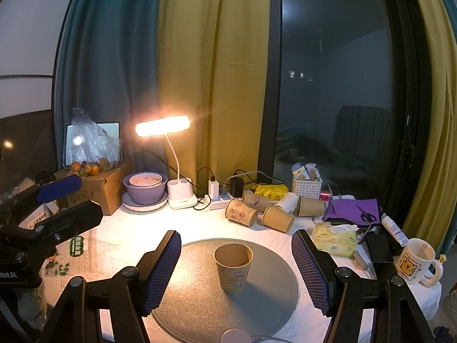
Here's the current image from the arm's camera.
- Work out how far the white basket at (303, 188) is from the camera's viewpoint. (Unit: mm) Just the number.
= 653
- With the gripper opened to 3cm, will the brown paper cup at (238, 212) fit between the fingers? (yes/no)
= No.
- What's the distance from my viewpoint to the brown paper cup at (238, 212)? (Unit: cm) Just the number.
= 57.6
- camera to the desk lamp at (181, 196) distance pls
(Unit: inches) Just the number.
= 27.2
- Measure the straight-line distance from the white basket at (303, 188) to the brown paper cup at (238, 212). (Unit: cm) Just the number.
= 24.9
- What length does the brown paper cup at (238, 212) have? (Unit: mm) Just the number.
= 95
